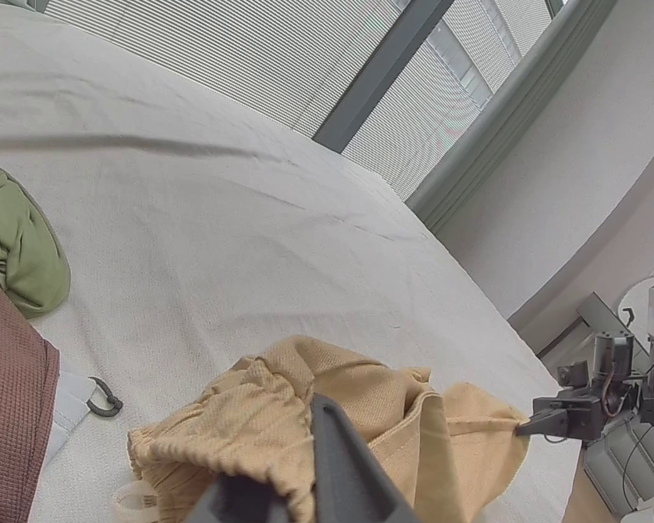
**Question:** In this picture, how far from the camera is the spot at (472, 258)?
A) 4 feet
B) 11 feet
C) 7 feet
**Answer:** C

**Question:** Checking: how far is the spot at (336, 41) from my camera right now?
A) 6 feet
B) 4 feet
**Answer:** B

**Question:** Tell me the distance from the viewpoint to the spot at (376, 157).
A) 5 feet
B) 10 feet
C) 17 feet
**Answer:** A

**Question:** Say which is nearer to the lens: the spot at (270, 224) or the spot at (449, 209).
A) the spot at (270, 224)
B) the spot at (449, 209)
**Answer:** A

